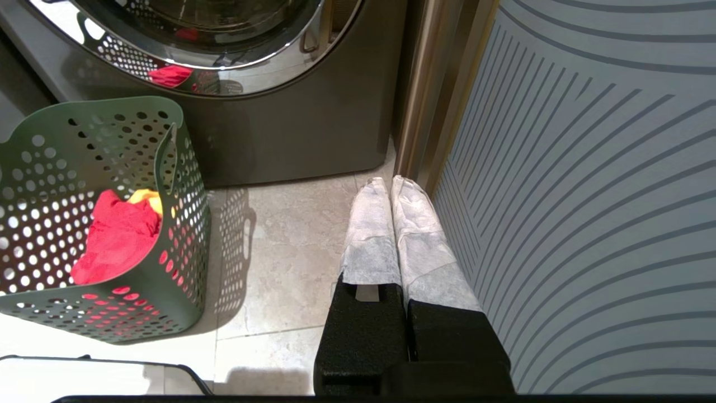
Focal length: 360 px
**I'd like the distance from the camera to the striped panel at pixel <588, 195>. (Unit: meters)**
About 0.212 m.

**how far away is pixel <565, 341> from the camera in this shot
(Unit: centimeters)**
About 25.0 cm.

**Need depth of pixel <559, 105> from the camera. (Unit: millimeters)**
About 228 mm.

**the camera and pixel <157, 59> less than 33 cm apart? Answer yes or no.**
No.

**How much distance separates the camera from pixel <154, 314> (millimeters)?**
About 579 mm.

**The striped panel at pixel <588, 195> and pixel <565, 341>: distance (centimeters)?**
About 10.9 cm.

